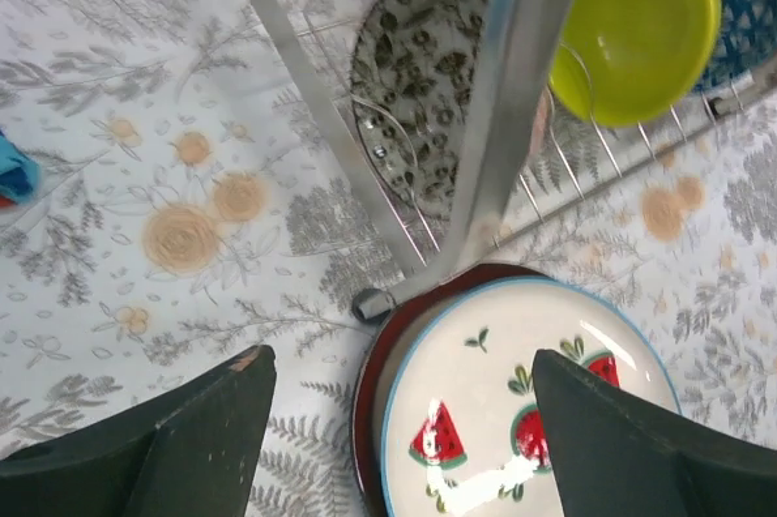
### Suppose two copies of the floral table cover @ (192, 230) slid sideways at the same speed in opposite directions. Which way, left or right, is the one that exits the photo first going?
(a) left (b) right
(a) left

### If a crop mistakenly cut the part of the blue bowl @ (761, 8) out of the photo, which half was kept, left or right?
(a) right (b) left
(b) left

